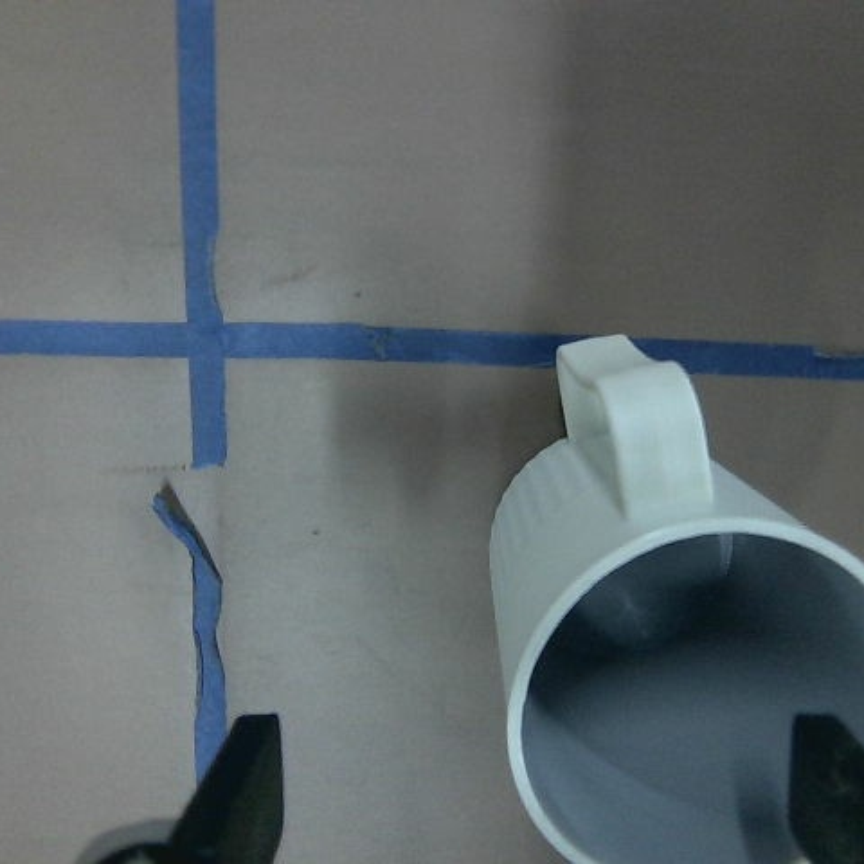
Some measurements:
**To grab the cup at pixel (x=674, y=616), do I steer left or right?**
I'm going with right.

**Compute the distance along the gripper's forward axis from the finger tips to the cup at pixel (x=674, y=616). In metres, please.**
0.097 metres in the pointing direction.

